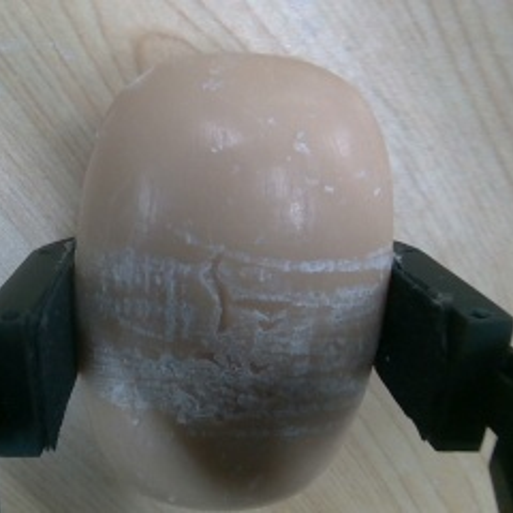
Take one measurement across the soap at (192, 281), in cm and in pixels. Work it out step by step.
Real size ≈ 5.3 cm
Endpoints: (75, 281), (385, 281)
Size in the image = 385 − 75 = 310 px
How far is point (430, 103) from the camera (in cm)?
9.6
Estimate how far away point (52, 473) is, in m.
0.123
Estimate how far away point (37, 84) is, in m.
0.094
